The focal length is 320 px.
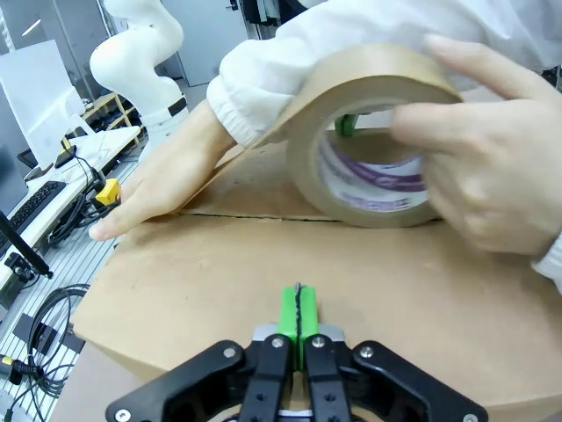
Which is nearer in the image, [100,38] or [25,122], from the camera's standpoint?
[25,122]

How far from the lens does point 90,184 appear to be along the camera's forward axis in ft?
2.552

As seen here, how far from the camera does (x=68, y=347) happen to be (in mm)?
454

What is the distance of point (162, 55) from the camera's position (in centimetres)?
59.1

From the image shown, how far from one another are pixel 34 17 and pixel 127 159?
261.8 cm

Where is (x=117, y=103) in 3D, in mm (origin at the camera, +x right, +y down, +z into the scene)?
(-1276, -955, 2281)

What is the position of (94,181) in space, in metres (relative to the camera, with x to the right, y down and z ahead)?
(-0.489, -0.106, 0.776)

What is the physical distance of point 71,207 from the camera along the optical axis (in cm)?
73.6

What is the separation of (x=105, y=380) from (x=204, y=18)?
377.5cm

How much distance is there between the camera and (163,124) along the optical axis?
64.9 cm

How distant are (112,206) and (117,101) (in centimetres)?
204.2

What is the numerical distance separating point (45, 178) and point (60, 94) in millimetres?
290

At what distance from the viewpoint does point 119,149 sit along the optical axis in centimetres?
86.7

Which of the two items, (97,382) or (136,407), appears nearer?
(136,407)

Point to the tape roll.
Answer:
[369,149]

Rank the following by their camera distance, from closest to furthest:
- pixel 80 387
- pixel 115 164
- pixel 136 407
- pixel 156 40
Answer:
pixel 136 407, pixel 80 387, pixel 156 40, pixel 115 164

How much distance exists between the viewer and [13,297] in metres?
0.599

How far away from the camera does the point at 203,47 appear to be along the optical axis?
3302 millimetres
